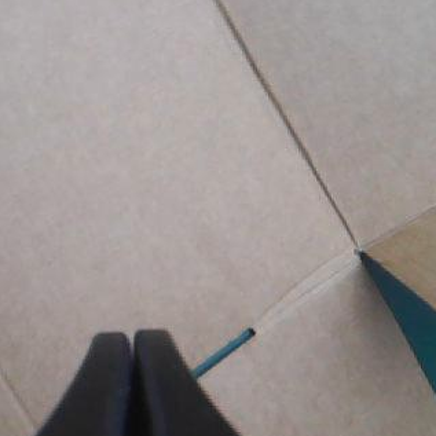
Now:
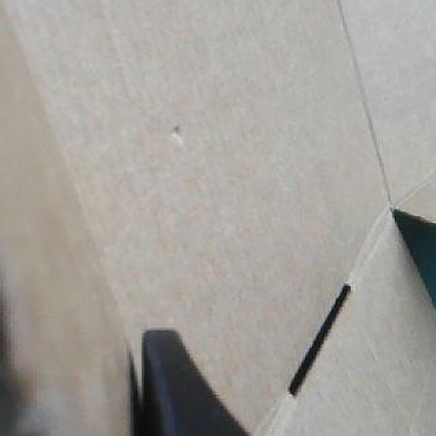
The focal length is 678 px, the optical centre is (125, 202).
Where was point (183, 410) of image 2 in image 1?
on the gripper
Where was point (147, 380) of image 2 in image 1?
on the gripper
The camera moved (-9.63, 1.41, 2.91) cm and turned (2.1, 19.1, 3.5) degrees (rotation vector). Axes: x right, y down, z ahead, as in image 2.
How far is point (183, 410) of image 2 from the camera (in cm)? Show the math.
Match in image 1: it moves with the camera, so can't triangulate
Depth ~ 8.8 cm
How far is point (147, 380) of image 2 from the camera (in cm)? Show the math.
Match in image 1: it moves with the camera, so can't triangulate
Depth ~ 9.9 cm
